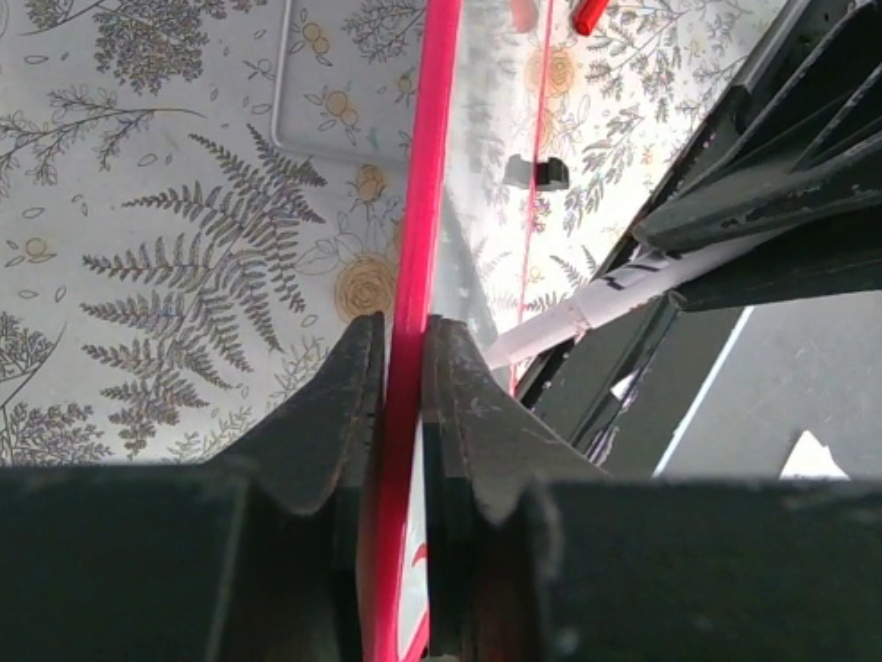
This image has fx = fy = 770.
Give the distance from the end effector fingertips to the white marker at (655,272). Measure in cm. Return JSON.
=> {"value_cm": 5.9}
